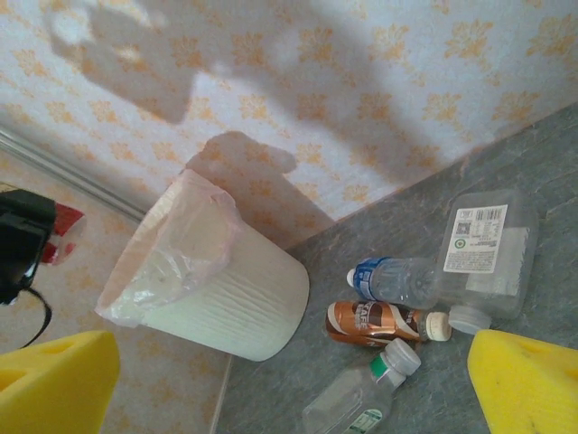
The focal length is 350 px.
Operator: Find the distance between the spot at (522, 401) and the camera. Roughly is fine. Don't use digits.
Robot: seventy-four millimetres
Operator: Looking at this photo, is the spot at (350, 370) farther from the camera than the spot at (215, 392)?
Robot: nope
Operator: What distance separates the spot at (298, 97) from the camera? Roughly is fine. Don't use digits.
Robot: five hundred thirty-three millimetres
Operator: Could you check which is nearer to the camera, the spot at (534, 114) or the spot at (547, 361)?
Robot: the spot at (547, 361)
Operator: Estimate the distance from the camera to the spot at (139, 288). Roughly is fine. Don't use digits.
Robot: four hundred eighty-eight millimetres
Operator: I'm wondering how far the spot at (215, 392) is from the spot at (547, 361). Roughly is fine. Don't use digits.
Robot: eight hundred forty-seven millimetres
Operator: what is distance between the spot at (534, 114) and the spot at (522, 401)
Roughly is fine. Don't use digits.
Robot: five hundred twenty-seven millimetres
